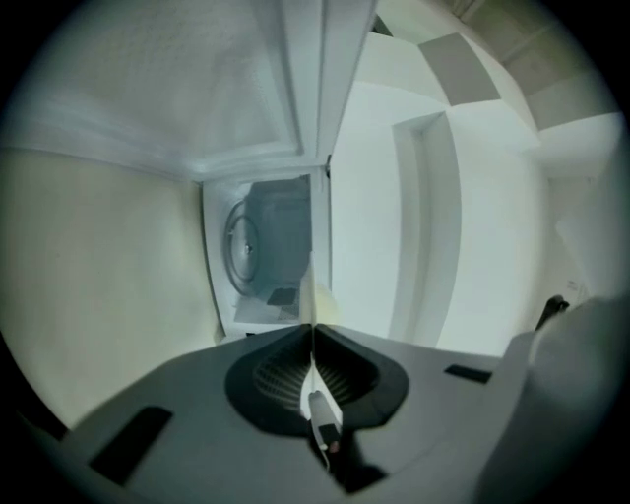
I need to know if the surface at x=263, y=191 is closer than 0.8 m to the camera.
yes

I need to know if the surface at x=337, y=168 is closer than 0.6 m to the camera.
yes

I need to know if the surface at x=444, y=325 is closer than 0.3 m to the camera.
no

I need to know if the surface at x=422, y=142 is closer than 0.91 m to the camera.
yes

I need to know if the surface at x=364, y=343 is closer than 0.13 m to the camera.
yes

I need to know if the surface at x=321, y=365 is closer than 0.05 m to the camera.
no

